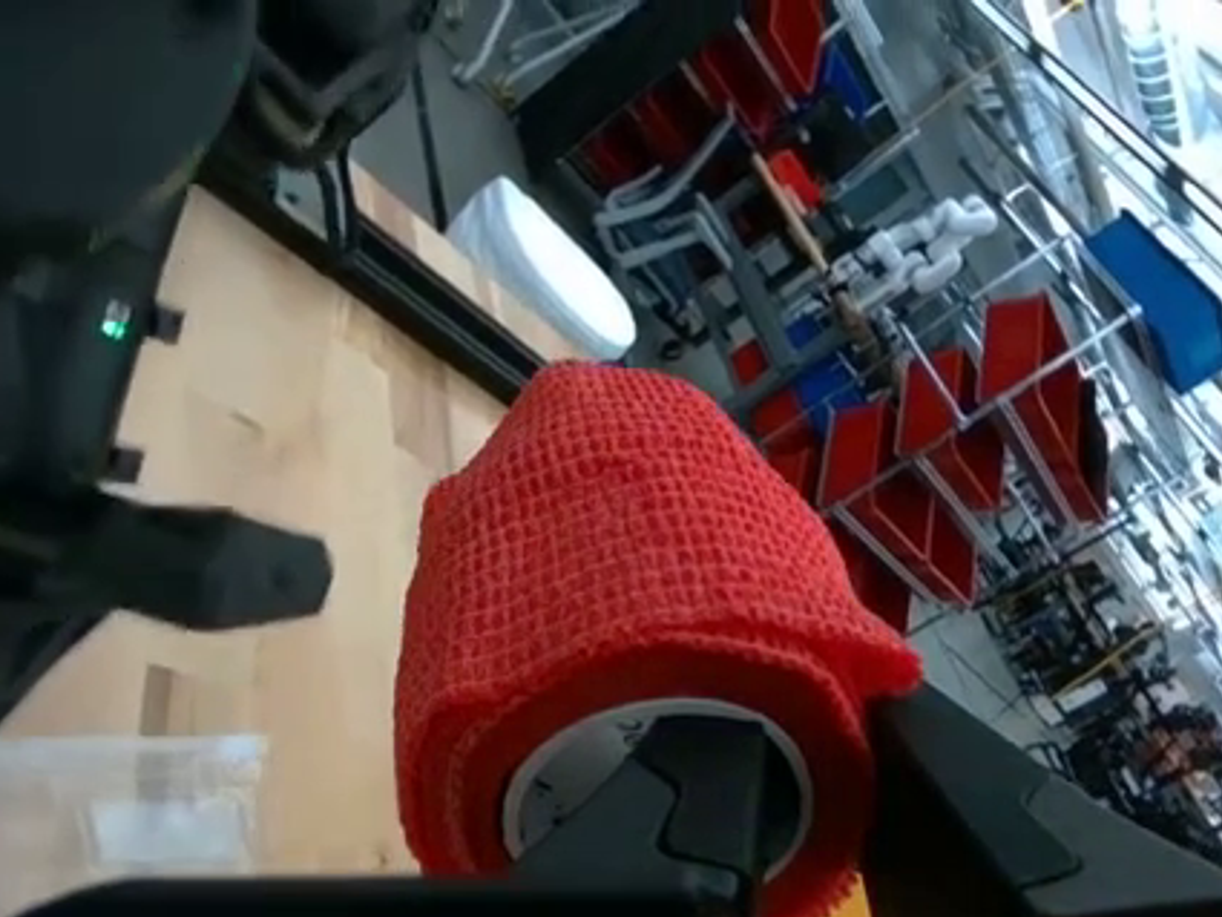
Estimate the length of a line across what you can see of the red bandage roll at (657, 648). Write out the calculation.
True span: about 4.9 cm
Endpoints: (411, 592), (870, 698)
Apparent span = sqrt((870 - 411)^2 + (698 - 592)^2) = 471 px
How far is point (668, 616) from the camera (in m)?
0.080
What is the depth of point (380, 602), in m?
0.463
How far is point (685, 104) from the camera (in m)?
4.247
